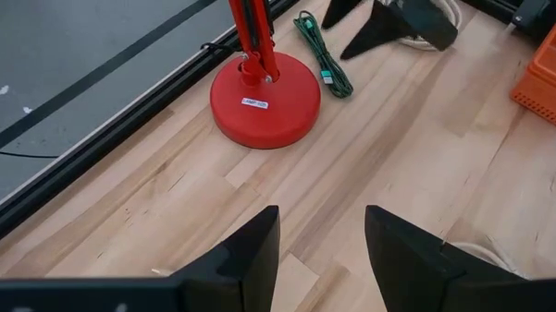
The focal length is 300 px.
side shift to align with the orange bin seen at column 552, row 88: 12.7 in to the right
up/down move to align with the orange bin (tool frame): 0.9 in up
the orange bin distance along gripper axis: 12.0 in
